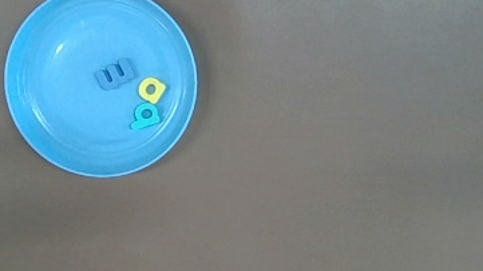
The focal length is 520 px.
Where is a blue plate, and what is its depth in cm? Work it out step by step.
Position in the image: (99, 72)
Endpoints: (4, 81), (197, 81)
Span in the image = 197 − 4 = 193 px
Actual span ≈ 19.9 cm
Distance from the camera = focal length × actual span ÷ span in the image = 520 × 19.9 ÷ 193 = 53.6 cm
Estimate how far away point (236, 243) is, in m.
0.577
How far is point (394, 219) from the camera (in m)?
0.570
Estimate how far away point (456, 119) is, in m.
0.554
